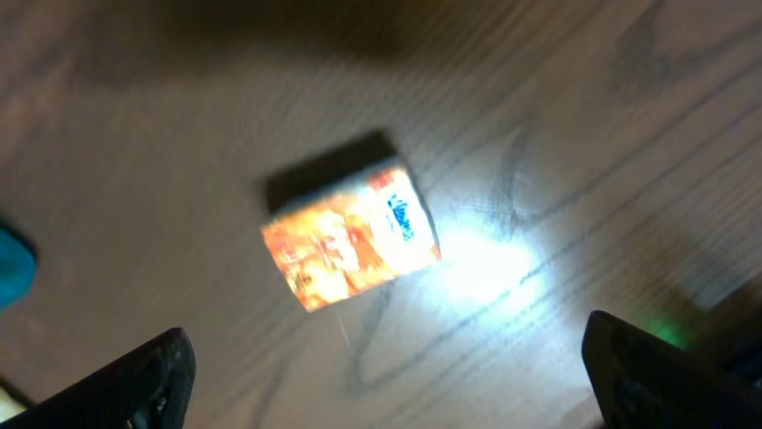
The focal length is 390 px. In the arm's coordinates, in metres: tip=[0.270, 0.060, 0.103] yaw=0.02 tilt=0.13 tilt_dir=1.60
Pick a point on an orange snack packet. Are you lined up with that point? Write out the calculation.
Orange snack packet: pixel (353, 240)
Where the gripper would land: (378, 232)
Offset right in the image ≈ -0.012 m
Offset up in the image ≈ -0.004 m
Image right, in the arm's axes = (cos(yaw), sin(yaw)) = (cos(0.02), sin(0.02)) = (1.000, 0.020)
Image up, in the arm's axes = (-sin(yaw), cos(yaw)) = (-0.020, 1.000)
Move = offset right × image right + offset up × image up = -0.012 × (1.000, 0.020) + (-0.004) × (-0.020, 1.000) = (-0.012, -0.004) m
Goal = tip + move = (0.270, 0.060) + (-0.012, -0.004) = (0.258, 0.056) m
Distance to move = √((-0.012)² + (-0.004)²) = 0.013 m
Lined up (within 0.02 m)? 0.013 < 0.02, so yes
